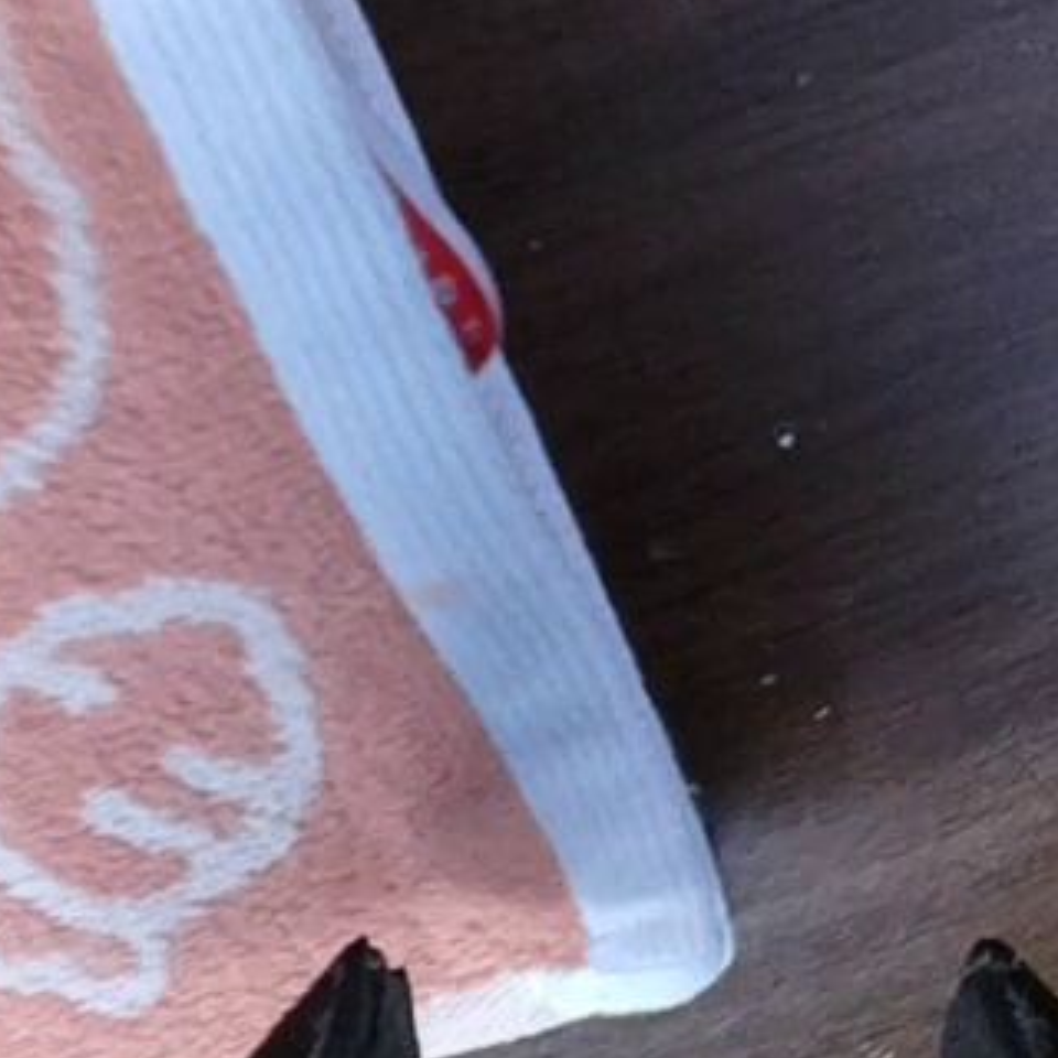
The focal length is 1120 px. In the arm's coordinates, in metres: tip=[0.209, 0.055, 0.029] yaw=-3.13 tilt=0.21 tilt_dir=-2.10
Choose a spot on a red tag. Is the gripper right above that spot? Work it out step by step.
Red tag: at (467, 309)
Where the gripper would land: (661, 917)
Offset right in the picture ≈ -0.014 m
Offset up in the picture ≈ 0.061 m
Picture right, in the arm's axes = (cos(yaw), sin(yaw)) = (cos(-3.13), sin(-3.13)) = (-1.000, -0.012)
Picture up, in the arm's axes = (-sin(yaw), cos(yaw)) = (0.012, -1.000)
Move = offset right × picture right + offset up × picture up = -0.014 × (-1.000, -0.012) + 0.061 × (0.012, -1.000) = (0.015, -0.061) m
Goal = tip + move = (0.209, 0.055) + (0.015, -0.061) = (0.224, -0.006) m
Length of the move = √(0.015² + (-0.061)²) = 0.063 m
Lined up (within 0.02 m)? 0.063 ≥ 0.02, so no
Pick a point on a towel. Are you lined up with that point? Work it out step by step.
Towel: at (100, 626)
Where the gripper would land: (661, 917)
Offset right in the picture ≈ -0.049 m
Offset up in the picture ≈ 0.036 m
Picture right, in the arm's axes = (cos(yaw), sin(yaw)) = (cos(-3.13), sin(-3.13)) = (-1.000, -0.012)
Picture up, in the arm's axes = (-sin(yaw), cos(yaw)) = (0.012, -1.000)
Move = offset right × picture right + offset up × picture up = -0.049 × (-1.000, -0.012) + 0.036 × (0.012, -1.000) = (0.049, -0.035) m
Goal = tip + move = (0.209, 0.055) + (0.049, -0.035) = (0.258, 0.020) m
Length of the move = √(0.049² + (-0.035)²) = 0.060 m
Lined up (within 0.02 m)? 0.060 ≥ 0.02, so no
